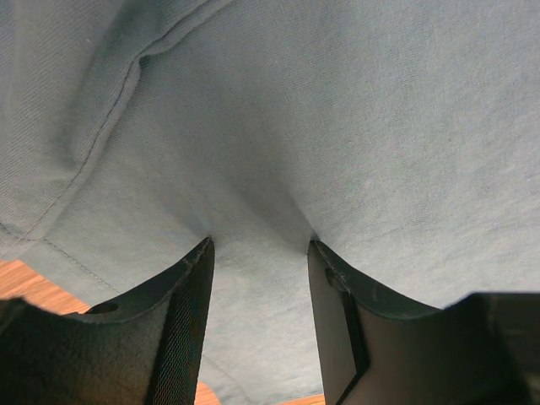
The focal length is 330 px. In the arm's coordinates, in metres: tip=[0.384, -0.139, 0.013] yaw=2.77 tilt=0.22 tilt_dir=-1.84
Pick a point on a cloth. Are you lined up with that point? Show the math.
Cloth: at (259, 126)
Spot straight below the gripper: (263, 243)
Offset right in the picture ≈ -0.001 m
Offset up in the picture ≈ 0.058 m
Picture right, in the arm's axes = (cos(yaw), sin(yaw)) = (cos(2.77), sin(2.77)) = (-0.932, 0.363)
Picture up, in the arm's axes = (-sin(yaw), cos(yaw)) = (-0.363, -0.932)
Move = offset right * picture right + offset up * picture up = -0.001 * (-0.932, 0.363) + 0.058 * (-0.363, -0.932) = (-0.020, -0.054) m
Goal = tip + move = (0.384, -0.139) + (-0.020, -0.054) = (0.364, -0.193) m
Distance to move = sqrt((-0.020)^2 + (-0.054)^2) = 0.058 m
Lined up (within 0.02 m)? 0.058 >= 0.02, so no
